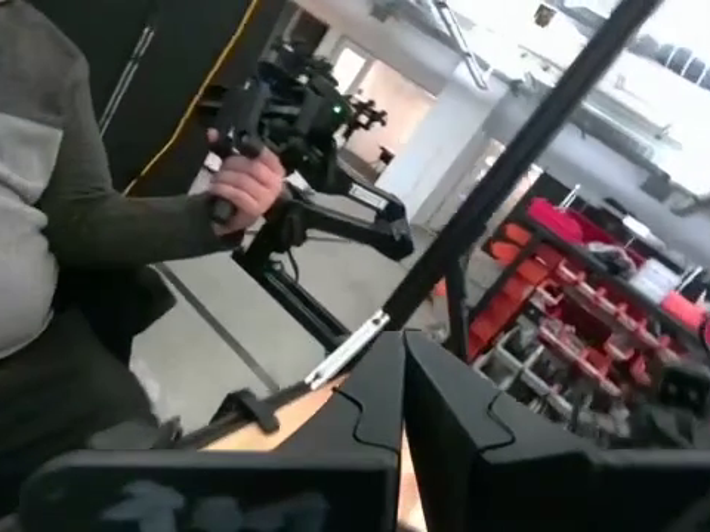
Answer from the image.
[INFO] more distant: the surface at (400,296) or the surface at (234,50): The surface at (234,50)
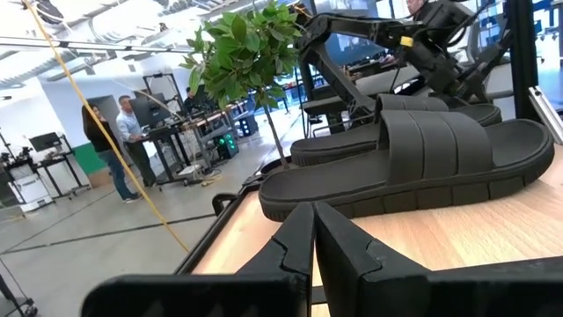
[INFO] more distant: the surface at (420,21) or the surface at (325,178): The surface at (420,21)
